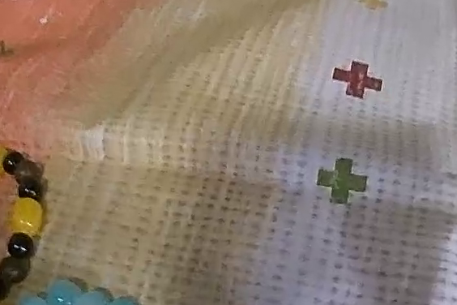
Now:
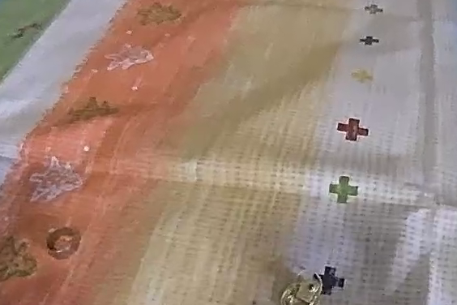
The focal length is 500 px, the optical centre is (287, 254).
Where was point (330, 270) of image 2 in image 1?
out of view
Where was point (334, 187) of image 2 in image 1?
[326, 176]
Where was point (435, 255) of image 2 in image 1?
out of view
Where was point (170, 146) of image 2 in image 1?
[72, 103]
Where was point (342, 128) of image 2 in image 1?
[340, 76]
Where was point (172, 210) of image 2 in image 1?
[62, 210]
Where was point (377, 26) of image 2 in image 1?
out of view
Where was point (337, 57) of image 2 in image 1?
out of view
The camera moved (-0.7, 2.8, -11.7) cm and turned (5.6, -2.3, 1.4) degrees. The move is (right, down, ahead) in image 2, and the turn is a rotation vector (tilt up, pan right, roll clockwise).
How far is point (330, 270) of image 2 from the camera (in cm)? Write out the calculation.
Same point in image 1: out of view, so can't triangulate
Depth by eye ≈ 26.3 cm
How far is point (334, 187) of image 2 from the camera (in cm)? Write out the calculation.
Same point in image 1: (326, 176)
Lens distortion: small
Corrected for the turn = (326, 176) rotated by (-5.6, 2.3, -1.4) degrees = (344, 224)
Disparity in y = 224 − 187 = 37 px
Pixels from centre = 224 − 254 = -30 px
Depth = (focal length × move down − pixels from centre × move ahead) / disparity = (500 × 2.8 − (-30) × (-11.7)) / 37 = (1400 − 351) / 37 = 1049 / 37 = 28.4 cm
